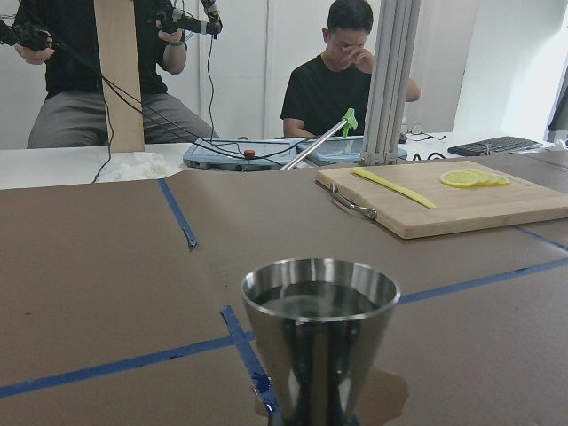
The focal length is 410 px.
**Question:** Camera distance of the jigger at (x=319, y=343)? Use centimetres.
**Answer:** 10.8 cm

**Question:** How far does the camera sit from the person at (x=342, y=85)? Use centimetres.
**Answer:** 181.9 cm

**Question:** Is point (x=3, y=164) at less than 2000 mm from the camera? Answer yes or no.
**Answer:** yes

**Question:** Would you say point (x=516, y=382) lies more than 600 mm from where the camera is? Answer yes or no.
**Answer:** no

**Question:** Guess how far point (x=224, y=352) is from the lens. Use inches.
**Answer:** 11.4 in

